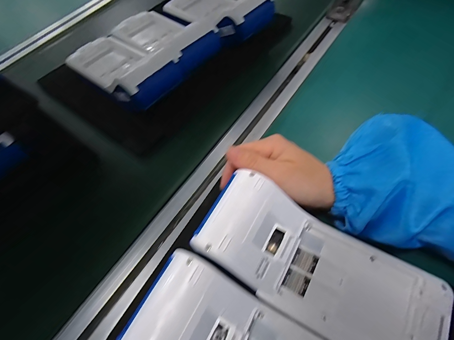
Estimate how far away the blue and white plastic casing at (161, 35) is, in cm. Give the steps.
Opposite edges: (111, 32), (220, 48)
Physical size ≈ 16.6 cm
Apparent size = √((220 − 111)² + (48 − 32)²) = 110 px
Focal length ≈ 270 px
Depth = focal length × physical size ÷ apparent size = 270 × 16.6 ÷ 110 = 40.7 cm
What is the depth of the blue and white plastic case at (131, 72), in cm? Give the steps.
Opposite edges: (87, 42), (164, 96)
Physical size ≈ 13.0 cm
Apparent size = √((164 − 87)² + (96 − 42)²) = 94 px
Depth = focal length × physical size ÷ apparent size = 270 × 13.0 ÷ 94 = 37.3 cm
